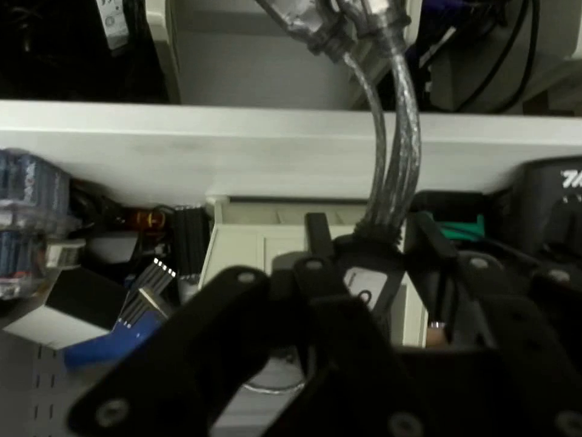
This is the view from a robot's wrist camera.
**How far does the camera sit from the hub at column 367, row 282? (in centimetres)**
Approximately 16.1cm.

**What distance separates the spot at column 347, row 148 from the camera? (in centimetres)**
Approximately 30.5cm.

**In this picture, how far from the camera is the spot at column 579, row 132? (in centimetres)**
Approximately 31.8cm.

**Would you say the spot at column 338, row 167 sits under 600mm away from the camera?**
Yes.

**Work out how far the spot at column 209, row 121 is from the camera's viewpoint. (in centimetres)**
Approximately 28.2cm.

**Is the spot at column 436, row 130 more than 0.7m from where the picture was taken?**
No.

